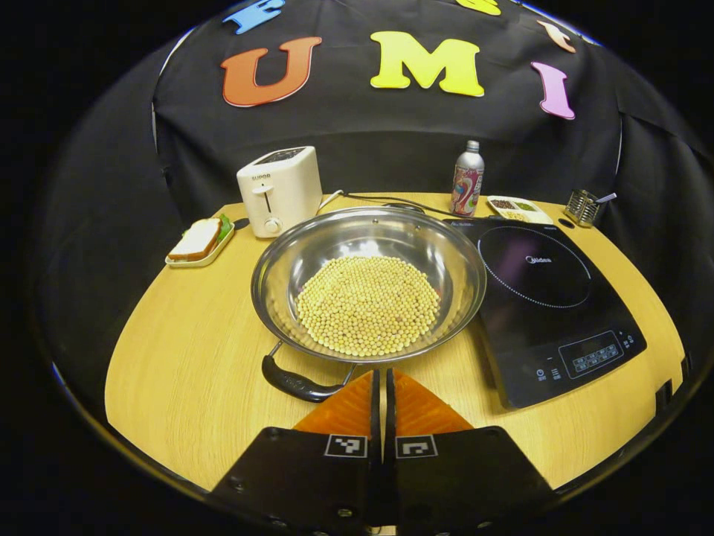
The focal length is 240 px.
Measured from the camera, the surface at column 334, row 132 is fifty-six centimetres away.
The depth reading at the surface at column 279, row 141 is fifty-seven centimetres.
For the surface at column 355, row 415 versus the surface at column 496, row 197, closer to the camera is the surface at column 355, row 415.
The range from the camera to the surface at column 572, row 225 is forty centimetres.
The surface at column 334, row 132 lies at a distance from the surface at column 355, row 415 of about sixty-nine centimetres.
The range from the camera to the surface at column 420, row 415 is nine centimetres.
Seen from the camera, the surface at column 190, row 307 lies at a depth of thirty-one centimetres.
